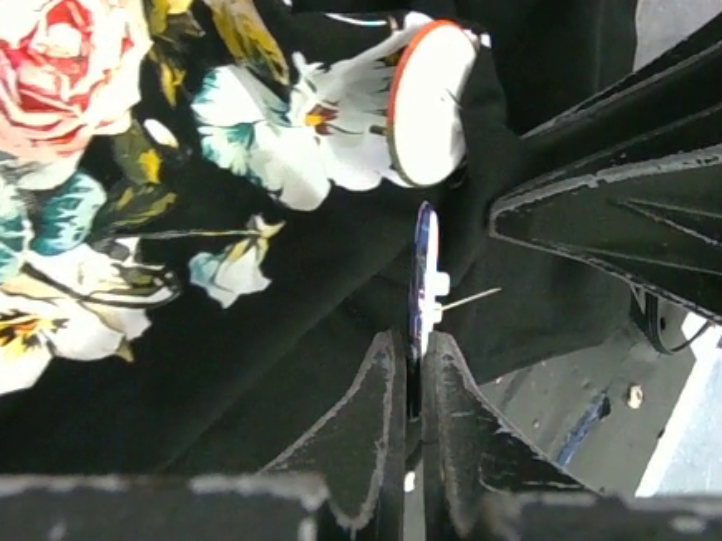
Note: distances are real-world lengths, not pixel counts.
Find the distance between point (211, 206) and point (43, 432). They're about 6.8 cm apart.
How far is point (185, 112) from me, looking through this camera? 19.9 cm from the camera.
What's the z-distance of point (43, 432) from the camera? It's 16.9 cm away.
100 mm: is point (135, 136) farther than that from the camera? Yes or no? yes
